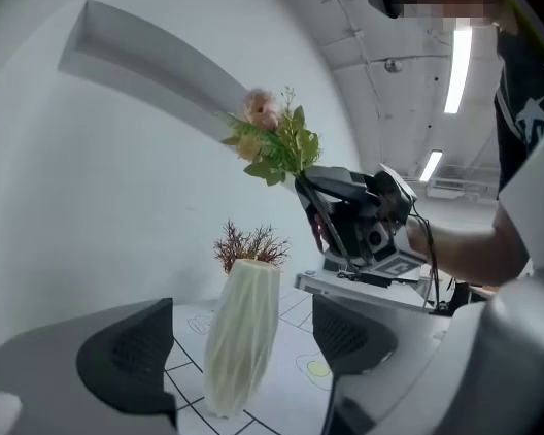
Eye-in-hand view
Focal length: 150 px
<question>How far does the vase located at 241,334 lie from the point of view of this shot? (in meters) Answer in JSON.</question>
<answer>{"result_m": 0.113}</answer>
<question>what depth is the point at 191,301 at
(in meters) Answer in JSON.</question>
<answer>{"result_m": 0.491}</answer>
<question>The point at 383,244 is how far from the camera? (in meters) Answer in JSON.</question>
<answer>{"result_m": 0.164}</answer>
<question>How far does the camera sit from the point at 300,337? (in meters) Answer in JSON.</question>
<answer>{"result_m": 0.338}</answer>
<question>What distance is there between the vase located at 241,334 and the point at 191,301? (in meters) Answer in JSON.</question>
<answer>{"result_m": 0.516}</answer>
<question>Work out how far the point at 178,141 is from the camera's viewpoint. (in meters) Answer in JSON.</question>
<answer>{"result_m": 0.437}</answer>
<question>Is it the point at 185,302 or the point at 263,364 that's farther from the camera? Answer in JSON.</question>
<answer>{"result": "point at 185,302"}</answer>
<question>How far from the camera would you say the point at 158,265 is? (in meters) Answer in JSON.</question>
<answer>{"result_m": 0.401}</answer>
